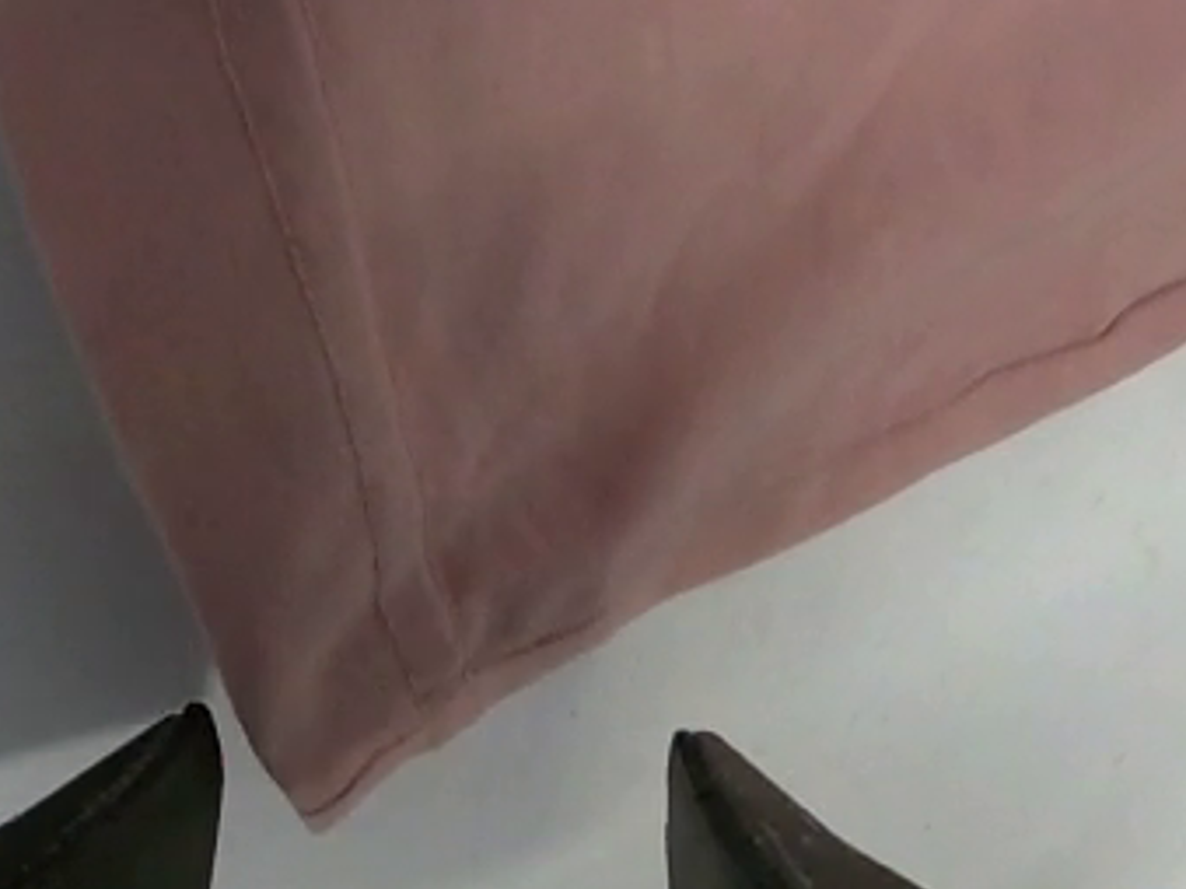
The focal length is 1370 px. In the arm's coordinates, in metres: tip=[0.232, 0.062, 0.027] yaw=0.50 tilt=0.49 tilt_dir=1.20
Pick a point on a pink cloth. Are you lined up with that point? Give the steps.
Pink cloth: at (575, 162)
Going straight down, the gripper lands at: (400, 683)
Offset right in the picture ≈ 0.023 m
Offset up in the picture ≈ 0.056 m
Picture right, in the arm's axes = (cos(yaw), sin(yaw)) = (cos(0.50), sin(0.50)) = (0.878, 0.479)
Picture up, in the arm's axes = (-sin(yaw), cos(yaw)) = (-0.479, 0.878)
Move = offset right · picture right + offset up · picture up = 0.023 · (0.878, 0.479) + 0.056 · (-0.479, 0.878) = (-0.007, 0.060) m
Target = tip + move = (0.232, 0.062) + (-0.007, 0.060) = (0.225, 0.122) m
Distance to move = √((-0.007)² + 0.060²) = 0.060 m
Lined up (within 0.02 m)? 0.060 ≥ 0.02, so no
